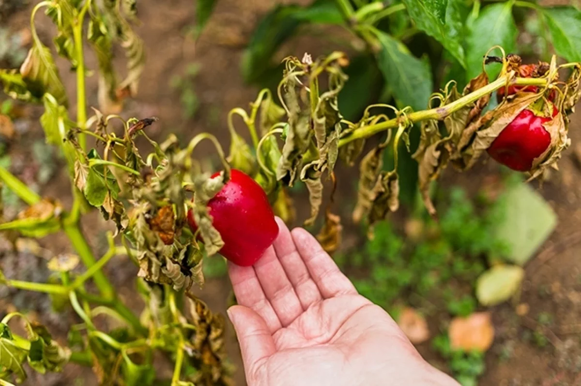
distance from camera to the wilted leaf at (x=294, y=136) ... 61.0 centimeters
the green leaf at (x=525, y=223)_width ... 7.5 centimeters
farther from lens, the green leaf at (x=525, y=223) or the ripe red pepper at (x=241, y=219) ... The green leaf
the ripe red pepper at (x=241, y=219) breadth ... 6.6 centimeters
